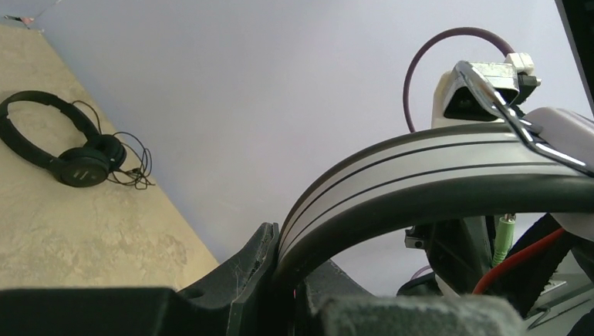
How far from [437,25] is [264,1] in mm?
363

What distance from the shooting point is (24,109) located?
52.7 centimetres

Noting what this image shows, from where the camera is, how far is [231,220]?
80.2cm

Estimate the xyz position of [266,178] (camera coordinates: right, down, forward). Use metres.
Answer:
(-0.070, 0.025, 0.777)

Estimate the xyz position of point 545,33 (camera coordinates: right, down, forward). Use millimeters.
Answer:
(529, -286, 689)

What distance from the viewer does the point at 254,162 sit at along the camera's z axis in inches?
30.20

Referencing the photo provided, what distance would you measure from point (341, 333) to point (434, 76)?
75.8 centimetres

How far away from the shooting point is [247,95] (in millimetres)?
729

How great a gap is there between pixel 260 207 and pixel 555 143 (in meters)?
0.738

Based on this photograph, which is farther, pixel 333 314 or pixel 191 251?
pixel 191 251

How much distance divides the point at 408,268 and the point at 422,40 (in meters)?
0.555

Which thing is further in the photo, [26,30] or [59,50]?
[59,50]

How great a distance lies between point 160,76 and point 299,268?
734mm

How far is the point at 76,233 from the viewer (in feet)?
1.589

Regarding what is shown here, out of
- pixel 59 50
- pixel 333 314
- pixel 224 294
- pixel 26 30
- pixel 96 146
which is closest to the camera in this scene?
pixel 333 314

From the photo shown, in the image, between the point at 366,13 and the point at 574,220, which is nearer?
the point at 574,220

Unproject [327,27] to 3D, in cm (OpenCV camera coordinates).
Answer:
(6.4, -29.4, 69.4)

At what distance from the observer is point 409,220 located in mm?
68

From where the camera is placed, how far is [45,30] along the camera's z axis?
68.7cm

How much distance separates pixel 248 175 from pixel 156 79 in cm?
28.5

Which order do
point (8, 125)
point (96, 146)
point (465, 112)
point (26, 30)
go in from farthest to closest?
point (26, 30) > point (96, 146) > point (8, 125) > point (465, 112)

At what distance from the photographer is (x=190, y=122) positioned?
742 millimetres

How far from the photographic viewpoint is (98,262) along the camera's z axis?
1.614ft
